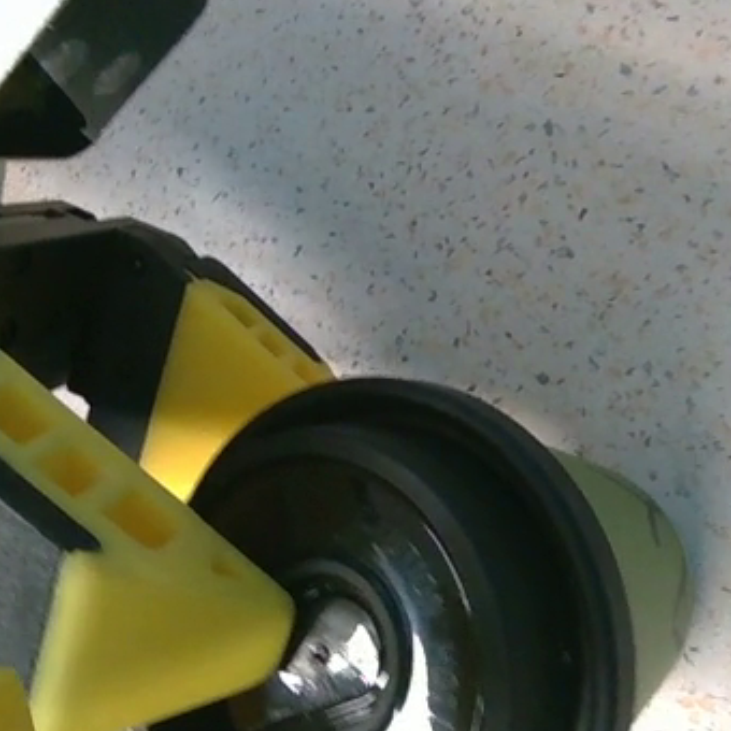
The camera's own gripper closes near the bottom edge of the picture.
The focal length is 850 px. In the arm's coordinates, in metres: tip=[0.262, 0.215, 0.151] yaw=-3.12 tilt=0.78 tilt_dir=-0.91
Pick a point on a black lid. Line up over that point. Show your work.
Black lid: pixel (390, 667)
Going straight down, the gripper lands at: (503, 678)
Gap right in the image ≈ -0.017 m
Gap up in the image ≈ 0.000 m
Image right, in the arm's axes = (cos(yaw), sin(yaw)) = (cos(-3.12), sin(-3.12)) = (-1.000, -0.022)
Image up, in the arm's axes = (-sin(yaw), cos(yaw)) = (0.022, -1.000)
Move = gap right * image right + gap up * image up = -0.017 * (-1.000, -0.022) + 0.000 * (0.022, -1.000) = (0.017, 0.000) m
Target = tip + move = (0.262, 0.215) + (0.017, 0.000) = (0.279, 0.215) m
Distance to move = sqrt(0.017^2 + 0.000^2) = 0.017 m
Lined up before the move (within 0.02 m)? 0.017 < 0.02, so yes
